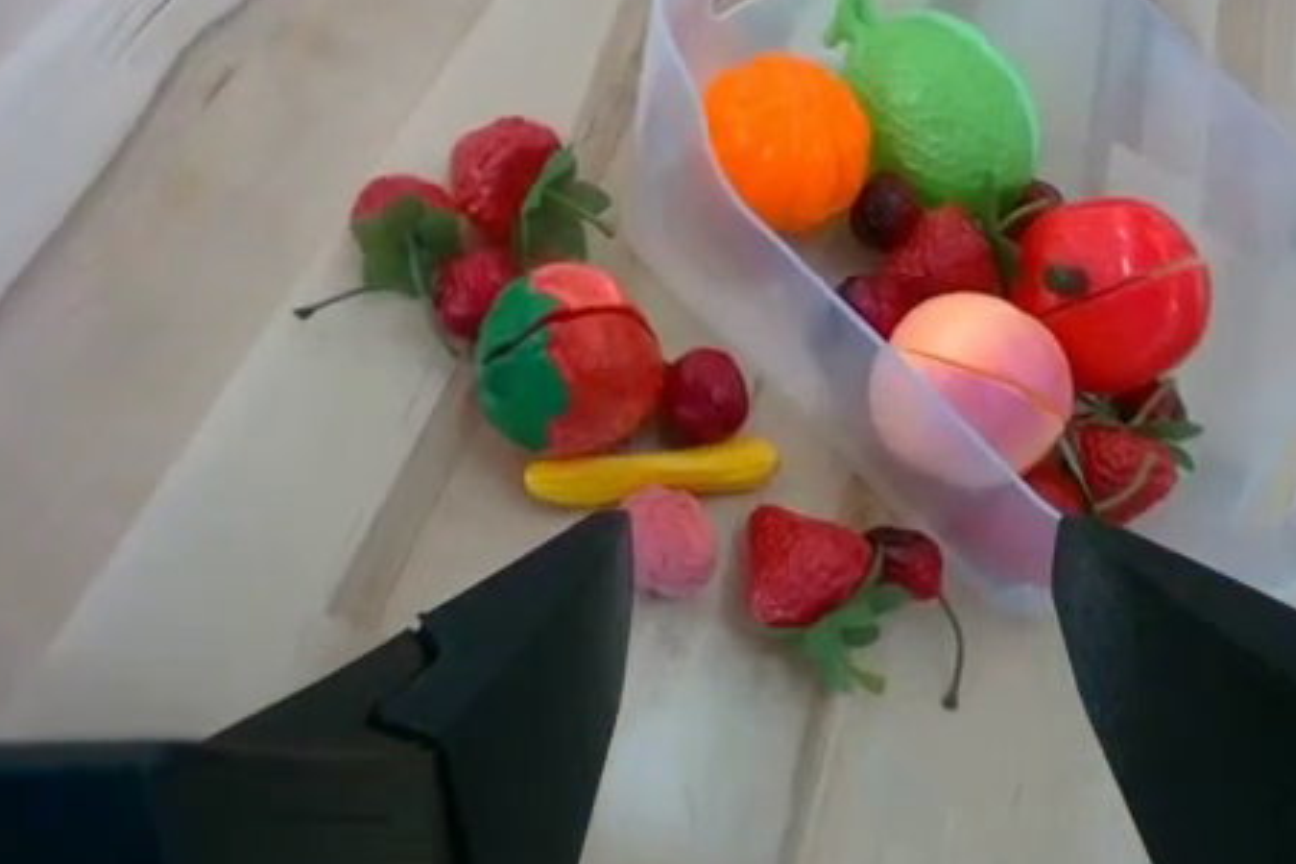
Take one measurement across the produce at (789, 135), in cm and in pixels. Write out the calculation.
Real span ≈ 4.9 cm
Edge pixels: (747, 61), (834, 214)
Span in pixels = sqrt((834 - 747)^2 + (214 - 61)^2) = 176 px
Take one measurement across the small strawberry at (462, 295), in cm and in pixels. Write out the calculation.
Real span ≈ 2.4 cm
Edge pixels: (442, 325), (497, 247)
Span in pixels = sqrt((497 - 442)^2 + (325 - 247)^2) = 95 px
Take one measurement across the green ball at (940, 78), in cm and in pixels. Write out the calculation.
Real span ≈ 5.3 cm
Edge pixels: (886, 169), (972, 26)
Span in pixels = sqrt((972 - 886)^2 + (169 - 26)^2) = 167 px
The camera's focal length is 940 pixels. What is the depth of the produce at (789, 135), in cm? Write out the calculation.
Depth = focal length * real span / span in pixels = 940 * 4.9 / 176 = 26.2 cm
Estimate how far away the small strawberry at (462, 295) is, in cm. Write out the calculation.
Depth = focal length * real span / span in pixels = 940 * 2.4 / 95 = 23.7 cm
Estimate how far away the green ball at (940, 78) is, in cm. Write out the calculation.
Depth = focal length * real span / span in pixels = 940 * 5.3 / 167 = 29.8 cm
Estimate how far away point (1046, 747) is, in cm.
25.4
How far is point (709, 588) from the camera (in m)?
0.239
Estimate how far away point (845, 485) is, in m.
0.263
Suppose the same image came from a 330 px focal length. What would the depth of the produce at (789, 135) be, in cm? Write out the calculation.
Depth = focal length * real span / span in pixels = 330 * 4.9 / 176 = 9.2 cm
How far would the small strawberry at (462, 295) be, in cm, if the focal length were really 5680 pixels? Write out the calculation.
Depth = focal length * real span / span in pixels = 5680 * 2.4 / 95 = 143.5 cm
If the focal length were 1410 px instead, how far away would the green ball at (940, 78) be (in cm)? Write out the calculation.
Depth = focal length * real span / span in pixels = 1410 * 5.3 / 167 = 44.7 cm
